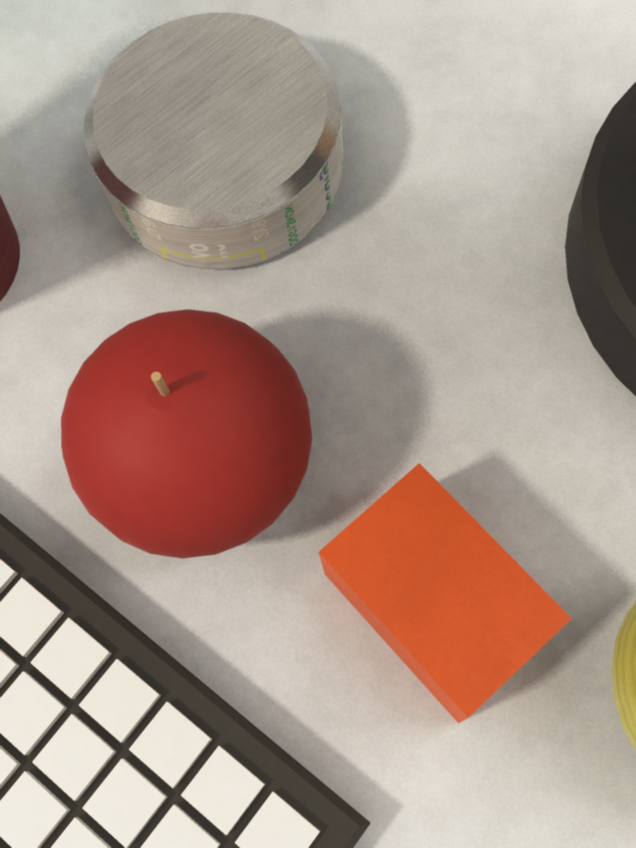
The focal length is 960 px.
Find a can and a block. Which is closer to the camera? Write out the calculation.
Can: at (217, 139), depth ~ 30.8 cm
Block: at (441, 592), depth ~ 25.8 cm
Comparison: 25.8 < 30.8
Answer: block
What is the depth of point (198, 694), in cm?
27.0
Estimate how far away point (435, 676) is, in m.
0.251
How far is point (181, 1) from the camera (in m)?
0.373
